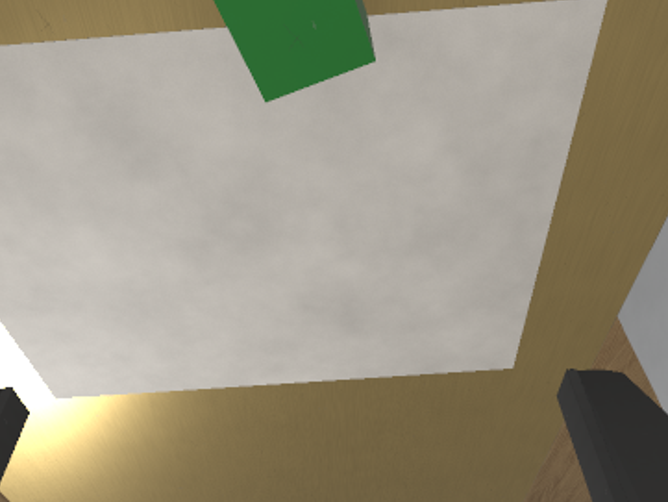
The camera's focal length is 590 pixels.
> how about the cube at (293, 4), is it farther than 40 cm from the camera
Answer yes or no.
No.
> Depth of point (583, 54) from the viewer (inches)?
It's about 11.4 in away.
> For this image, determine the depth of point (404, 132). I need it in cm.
About 31.4 cm.
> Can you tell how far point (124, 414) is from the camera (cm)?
Depth: 48.8 cm.
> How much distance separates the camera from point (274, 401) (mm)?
483 mm.
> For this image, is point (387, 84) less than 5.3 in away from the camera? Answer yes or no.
No.
